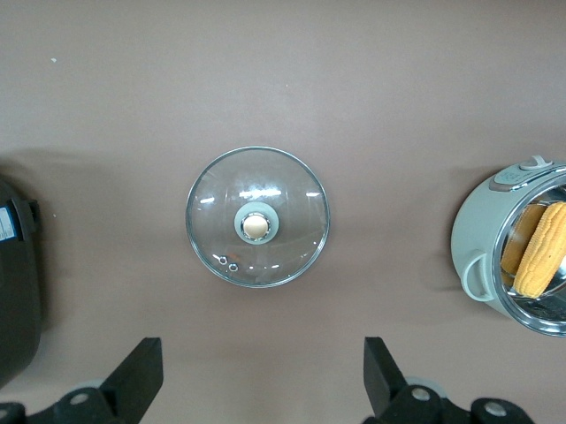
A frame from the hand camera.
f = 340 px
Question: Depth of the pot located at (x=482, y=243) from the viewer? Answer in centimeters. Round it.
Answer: 50 cm

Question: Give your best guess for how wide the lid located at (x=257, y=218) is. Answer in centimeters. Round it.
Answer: 24 cm

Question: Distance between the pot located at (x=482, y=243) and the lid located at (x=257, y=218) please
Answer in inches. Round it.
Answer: 13 in

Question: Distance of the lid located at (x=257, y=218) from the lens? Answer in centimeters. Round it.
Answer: 52 cm

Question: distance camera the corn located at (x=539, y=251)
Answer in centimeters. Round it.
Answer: 49 cm

